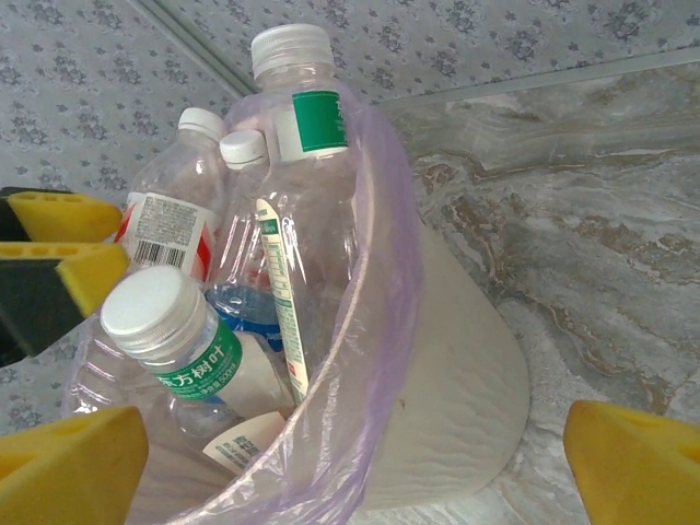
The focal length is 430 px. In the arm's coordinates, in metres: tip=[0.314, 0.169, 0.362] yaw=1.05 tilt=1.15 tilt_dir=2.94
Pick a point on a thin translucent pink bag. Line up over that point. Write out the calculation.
Thin translucent pink bag: at (307, 480)
Going straight down, the gripper lands at: (617, 515)
Offset right in the image ≈ -0.068 m
Offset up in the image ≈ 0.002 m
Image right, in the arm's axes = (cos(yaw), sin(yaw)) = (cos(1.05), sin(1.05)) = (0.498, 0.867)
Image up, in the arm's axes = (-sin(yaw), cos(yaw)) = (-0.867, 0.498)
Move = offset right × image right + offset up × image up = -0.068 × (0.498, 0.867) + 0.002 × (-0.867, 0.498) = (-0.036, -0.058) m
Goal = tip + move = (0.314, 0.169) + (-0.036, -0.058) = (0.278, 0.111) m
Length of the move = √((-0.036)² + (-0.058)²) = 0.068 m
Already lined up (within 0.02 m)? 0.068 ≥ 0.02, so no
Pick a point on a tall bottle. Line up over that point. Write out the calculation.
Tall bottle: at (176, 205)
Going straight down, the gripper lands at: (617, 515)
Offset right in the image ≈ -0.164 m
Offset up in the image ≈ 0.175 m
Image right, in the arm's axes = (cos(yaw), sin(yaw)) = (cos(1.05), sin(1.05)) = (0.498, 0.867)
Image up, in the arm's axes = (-sin(yaw), cos(yaw)) = (-0.867, 0.498)
Move = offset right × image right + offset up × image up = -0.164 × (0.498, 0.867) + 0.175 × (-0.867, 0.498) = (-0.233, -0.055) m
Goal = tip + move = (0.314, 0.169) + (-0.233, -0.055) = (0.081, 0.114) m
Length of the move = √((-0.233)² + (-0.055)²) = 0.239 m
Already lined up (within 0.02 m)? 0.239 ≥ 0.02, so no
